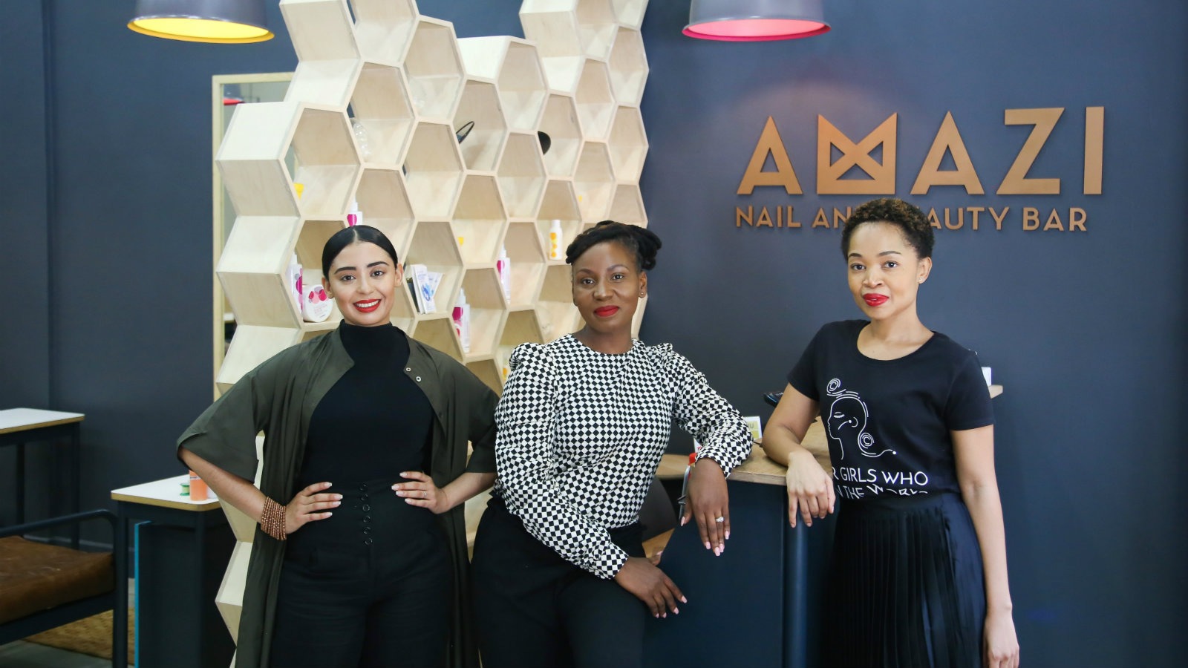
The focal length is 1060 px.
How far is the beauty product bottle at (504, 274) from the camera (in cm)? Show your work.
Endpoints: (503, 247), (503, 298)
Physical size ≈ 17.9 cm
Size in the image = 298 - 247 = 51 px
Depth = focal length × physical size / size in the image = 1060 × 17.9 / 51 = 372.0 cm
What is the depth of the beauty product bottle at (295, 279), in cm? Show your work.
Endpoints: (294, 253), (299, 312)
Physical size ≈ 15.5 cm
Size in the image = √((299 - 294)² + (312 - 253)²) = 59 px
Depth = focal length × physical size / size in the image = 1060 × 15.5 / 59 = 278.5 cm
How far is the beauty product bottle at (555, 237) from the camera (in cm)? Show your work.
Endpoints: (555, 219), (555, 259)
Physical size ≈ 15.2 cm
Size in the image = 259 - 219 = 40 px
Depth = focal length × physical size / size in the image = 1060 × 15.2 / 40 = 402.8 cm
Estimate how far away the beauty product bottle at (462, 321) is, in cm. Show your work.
Endpoints: (462, 288), (463, 352)
Physical size ≈ 21.2 cm
Size in the image = √((463 - 462)² + (352 - 288)²) = 64 px
Depth = focal length × physical size / size in the image = 1060 × 21.2 / 64 = 351.1 cm
